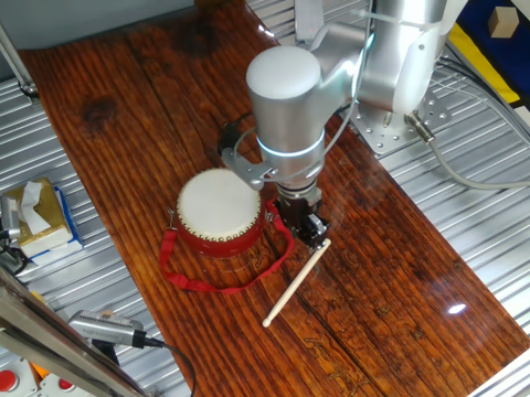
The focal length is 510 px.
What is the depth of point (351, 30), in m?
0.70
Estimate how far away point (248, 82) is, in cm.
63.7
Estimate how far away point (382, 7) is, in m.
0.65
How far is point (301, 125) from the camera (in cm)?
67.3
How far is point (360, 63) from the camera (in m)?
0.68
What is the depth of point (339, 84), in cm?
68.1
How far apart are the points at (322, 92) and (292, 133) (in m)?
0.07
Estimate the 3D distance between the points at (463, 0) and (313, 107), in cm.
44.8
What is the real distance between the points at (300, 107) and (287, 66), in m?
0.06
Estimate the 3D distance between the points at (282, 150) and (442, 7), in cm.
27.5
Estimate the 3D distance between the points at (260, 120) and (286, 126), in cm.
3.9
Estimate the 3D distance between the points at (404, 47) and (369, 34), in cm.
6.6
